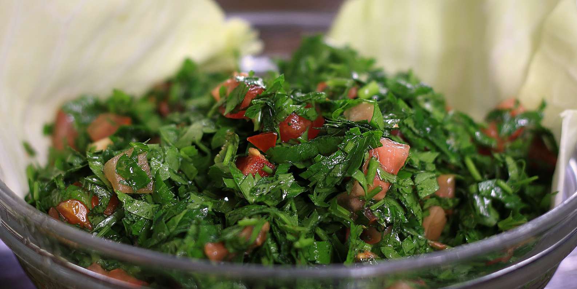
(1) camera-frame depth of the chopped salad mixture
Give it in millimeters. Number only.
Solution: 181
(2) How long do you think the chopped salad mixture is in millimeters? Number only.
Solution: 165
